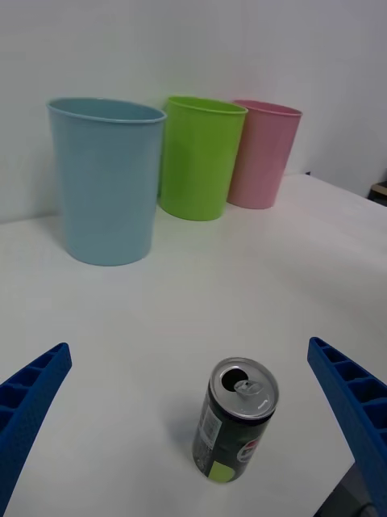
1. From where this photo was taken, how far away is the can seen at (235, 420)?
about 22.0 centimetres
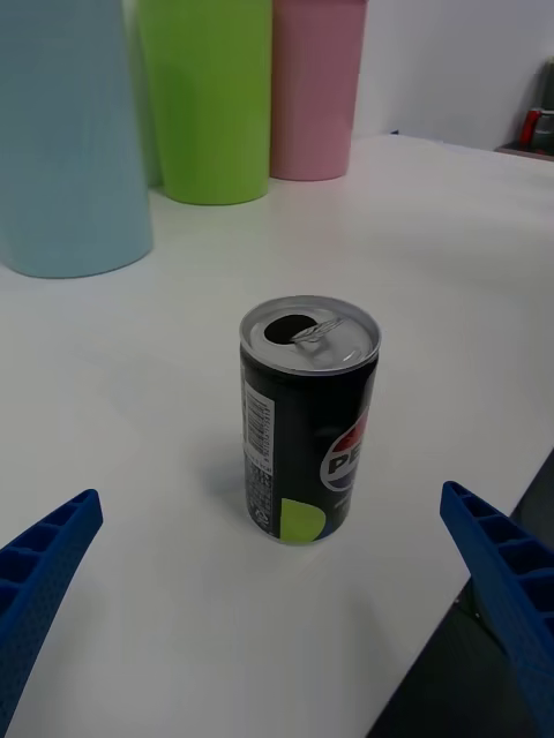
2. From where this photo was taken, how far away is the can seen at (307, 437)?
about 16.9 centimetres
